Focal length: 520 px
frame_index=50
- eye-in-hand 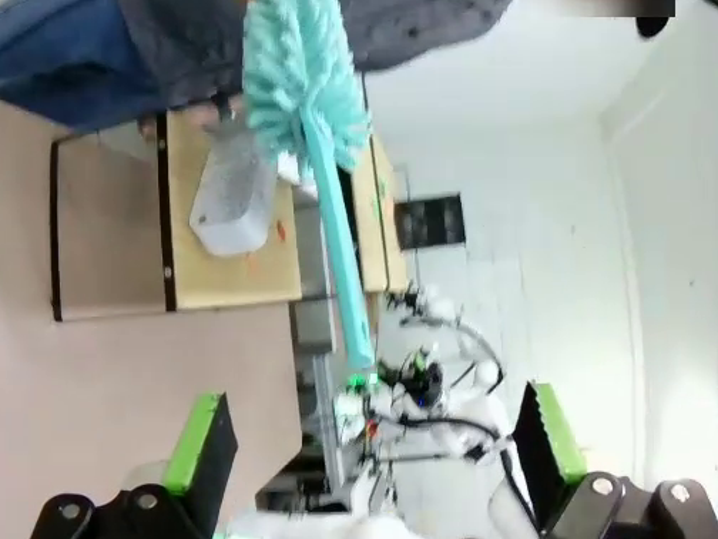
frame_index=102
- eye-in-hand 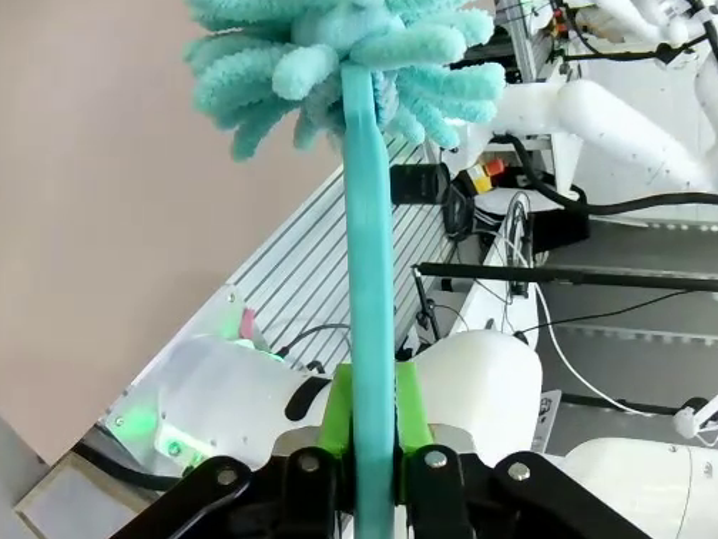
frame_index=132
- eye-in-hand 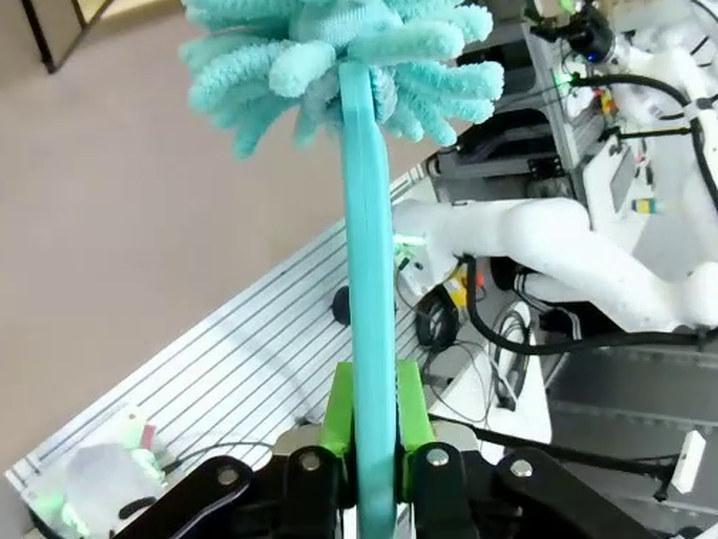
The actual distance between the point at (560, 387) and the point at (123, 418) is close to 334.0 centimetres.
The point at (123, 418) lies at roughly 71.6 centimetres from the camera.
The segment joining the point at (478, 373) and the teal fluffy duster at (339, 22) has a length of 120.7 centimetres.
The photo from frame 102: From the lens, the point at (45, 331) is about 30.9 centimetres away.
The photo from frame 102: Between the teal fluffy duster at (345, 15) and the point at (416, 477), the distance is 10.1 centimetres.
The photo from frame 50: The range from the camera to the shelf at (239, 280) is 61.5 centimetres.
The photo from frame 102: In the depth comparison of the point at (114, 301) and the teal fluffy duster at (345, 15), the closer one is the teal fluffy duster at (345, 15).
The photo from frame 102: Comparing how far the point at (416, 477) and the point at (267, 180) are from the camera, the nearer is the point at (416, 477).
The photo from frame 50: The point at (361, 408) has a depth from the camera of 222.5 centimetres.
